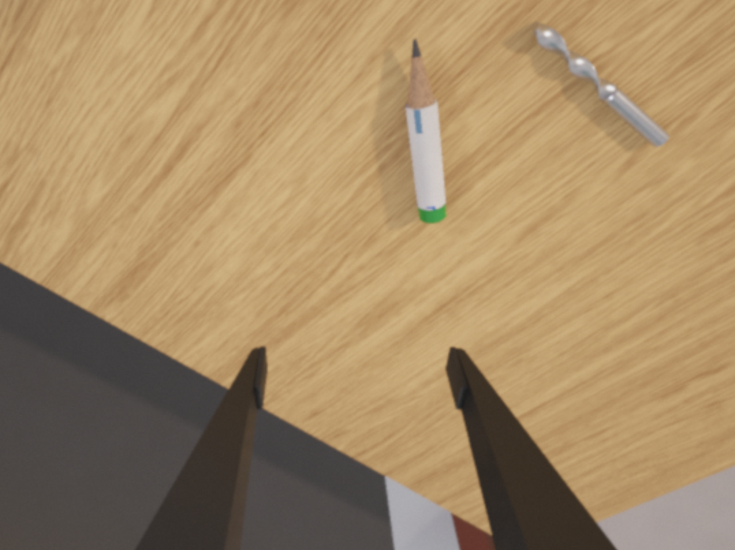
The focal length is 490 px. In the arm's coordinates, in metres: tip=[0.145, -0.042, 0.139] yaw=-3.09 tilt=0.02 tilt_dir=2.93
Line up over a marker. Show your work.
Marker: at (425, 142)
Spot straight below the gripper: (333, 122)
Error right in the image ~ 0.057 m
Error up in the image ~ -0.007 m
Image right, in the arm's axes = (cos(yaw), sin(yaw)) = (cos(-3.09), sin(-3.09)) = (-0.999, -0.052)
Image up, in the arm's axes = (-sin(yaw), cos(yaw)) = (0.052, -0.999)
Move = error right * image right + error up * image up = 0.057 * (-0.999, -0.052) + (-0.007) * (0.052, -0.999) = (-0.057, 0.004) m
Goal = tip + move = (0.145, -0.042) + (-0.057, 0.004) = (0.088, -0.038) m
Distance to move = sqrt((-0.057)**2 + 0.004**2) = 0.057 m
Lined up to begin with (within 0.02 m)? 0.057 >= 0.02, so no
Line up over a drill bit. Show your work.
Drill bit: at (601, 86)
Spot straight below the gripper: (333, 122)
Error right in the image ~ 0.159 m
Error up in the image ~ 0.024 m
Image right, in the arm's axes = (cos(yaw), sin(yaw)) = (cos(-3.09), sin(-3.09)) = (-0.999, -0.052)
Image up, in the arm's axes = (-sin(yaw), cos(yaw)) = (0.052, -0.999)
Move = error right * image right + error up * image up = 0.159 * (-0.999, -0.052) + 0.024 * (0.052, -0.999) = (-0.158, -0.032) m
Goal = tip + move = (0.145, -0.042) + (-0.158, -0.032) = (-0.013, -0.074) m
Distance to move = sqrt((-0.158)**2 + (-0.032)**2) = 0.161 m
Lined up to begin with (within 0.02 m)? 0.161 >= 0.02, so no
